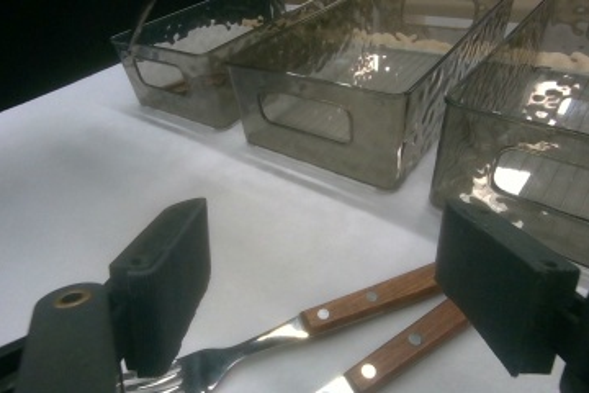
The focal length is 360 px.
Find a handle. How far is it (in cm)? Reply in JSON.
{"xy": [404, 290], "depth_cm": 18.5}
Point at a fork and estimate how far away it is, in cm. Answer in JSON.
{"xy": [195, 372], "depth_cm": 17.2}
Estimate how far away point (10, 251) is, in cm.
26.0
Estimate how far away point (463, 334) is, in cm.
17.5
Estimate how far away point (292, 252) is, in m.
0.227
